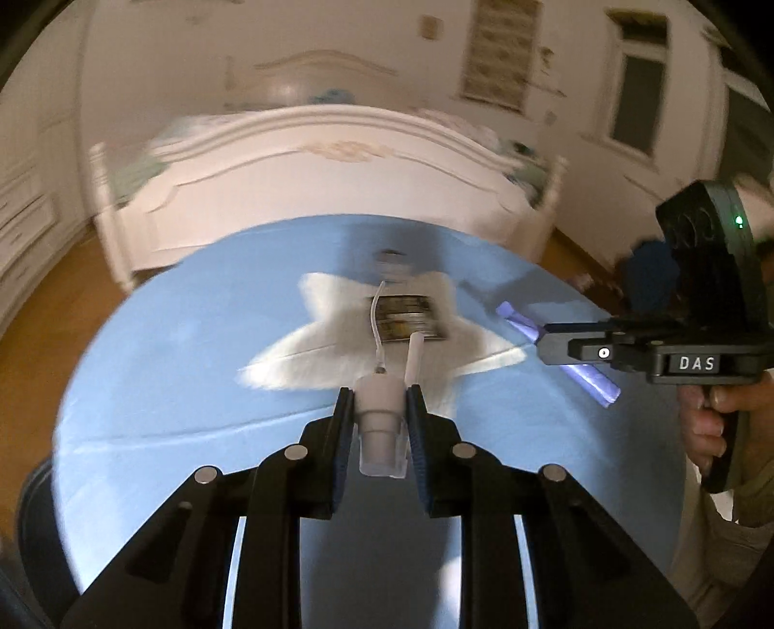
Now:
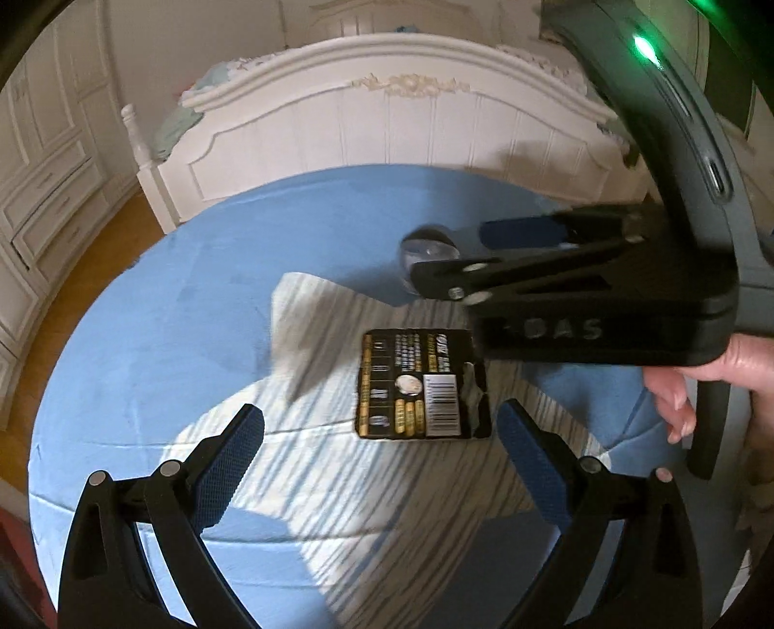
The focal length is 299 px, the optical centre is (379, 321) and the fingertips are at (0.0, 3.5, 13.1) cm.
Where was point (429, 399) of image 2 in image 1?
[409, 323]
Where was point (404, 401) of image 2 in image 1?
[394, 324]
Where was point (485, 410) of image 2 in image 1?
[441, 328]
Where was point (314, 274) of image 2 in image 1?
[325, 273]
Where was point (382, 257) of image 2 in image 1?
[363, 264]
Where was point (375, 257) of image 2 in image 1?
[358, 264]
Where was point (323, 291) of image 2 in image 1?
[334, 281]
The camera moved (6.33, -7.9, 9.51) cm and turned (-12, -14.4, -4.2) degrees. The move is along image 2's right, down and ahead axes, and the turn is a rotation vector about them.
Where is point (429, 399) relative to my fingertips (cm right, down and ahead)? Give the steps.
Match in image 1: (409, 323)
Lens distortion: small
Without the rotation = (409, 323) rotated by (12, 14.4, 4.2) degrees = (492, 263)
Shift in y = 263 - 399 = -136 px
Pixels from centre = 263 - 321 = -58 px
Depth = (focal length * move down - pixels from centre * move ahead) / shift = (299 * (-7.9) - (-58) * 9.51) / (-136) = (-2362.1 - (-551.58)) / (-136) = -1810.52 / (-136) = 13.3 cm
Right of the camera ~ 2.3 cm
Down from the camera ~ 3.6 cm
Offset = (right, down, depth) - fingertips = (2.3, 3.6, 13.3) - (0.0, 3.5, 13.1) = (2.3, 0.1, 0.2) cm
Between the fingers? maybe
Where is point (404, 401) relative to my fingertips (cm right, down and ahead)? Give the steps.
Match in image 1: (394, 324)
Lens distortion: small
Without the rotation = (394, 324) rotated by (12, 14.4, 4.2) degrees = (475, 263)
Shift in y = 263 - 401 = -138 px
Pixels from centre = 263 - 321 = -58 px
Depth = (focal length * move down - pixels from centre * move ahead) / shift = (299 * (-7.9) - (-58) * 9.51) / (-138) = (-2362.1 - (-551.58)) / (-138) = -1810.52 / (-138) = 13.1 cm
Right of the camera = (x - centre x) * depth / focal length = (404 - 379) * 13.1 / 299 = 1.1 cm
Down from the camera = (y - centre y) * depth / focal length = (401 - 321) * 13.1 / 299 = 3.5 cm
Offset = (right, down, depth) - fingertips = (1.1, 3.5, 13.1) - (0.0, 3.5, 13.1) = (1.1, 0.0, 0.0) cm
Between the fingers? yes
